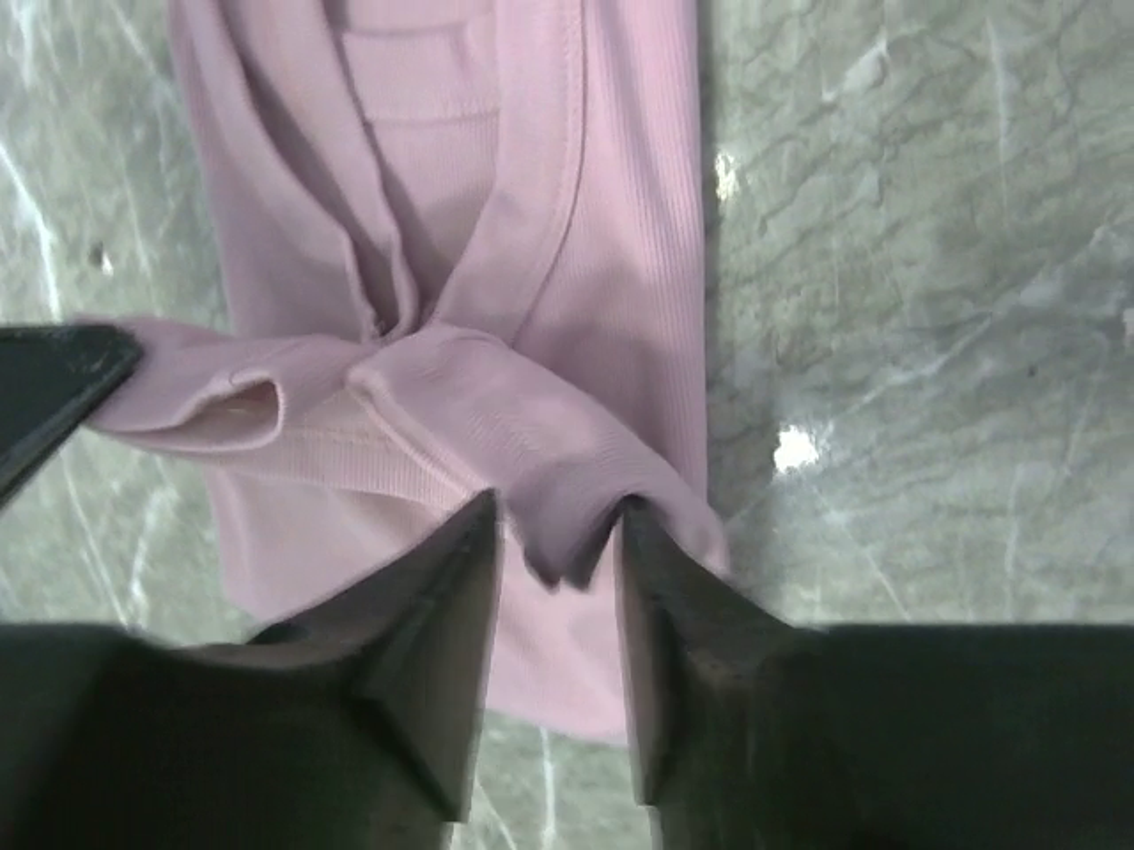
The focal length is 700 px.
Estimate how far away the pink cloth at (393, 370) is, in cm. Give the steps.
Real size ≈ 15.8 cm
Edges: (142, 370), (702, 370)
Size in pixels = 702 − 142 = 560 px
Distance from the camera = focal length × real size ÷ size in pixels = 700 × 15.8 ÷ 560 = 19.8 cm
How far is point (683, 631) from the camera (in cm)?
7.6
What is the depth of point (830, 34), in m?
0.161
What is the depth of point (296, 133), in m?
0.226
